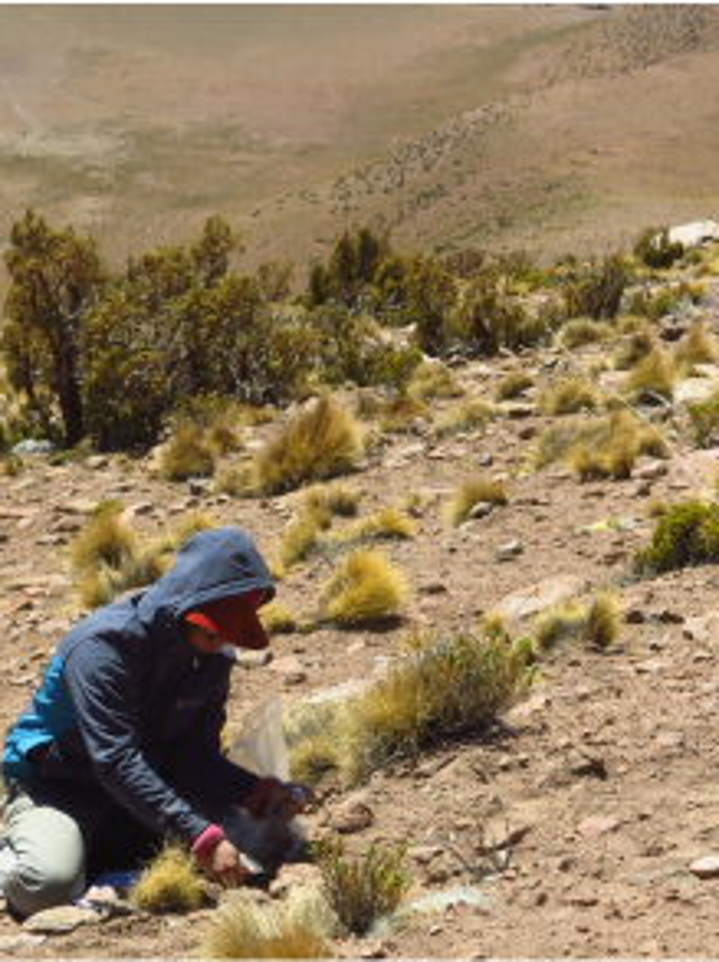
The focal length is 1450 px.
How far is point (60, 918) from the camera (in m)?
4.648
